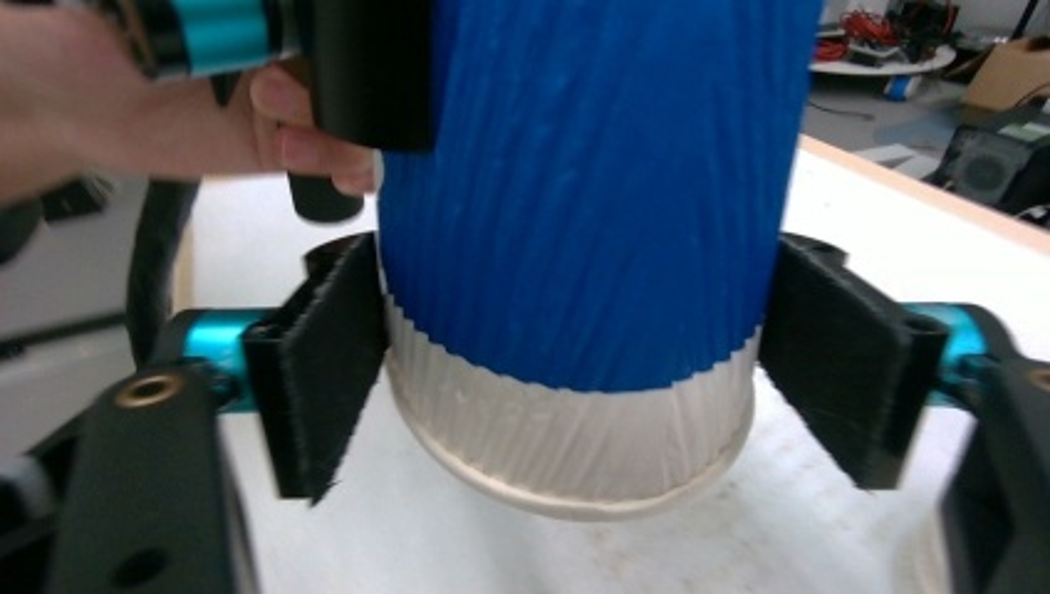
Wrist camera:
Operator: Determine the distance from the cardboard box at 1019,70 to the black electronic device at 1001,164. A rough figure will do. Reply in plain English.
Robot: Somewhere around 58 inches.
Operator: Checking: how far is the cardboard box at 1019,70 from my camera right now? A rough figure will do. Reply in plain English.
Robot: Roughly 88 inches from the viewpoint.
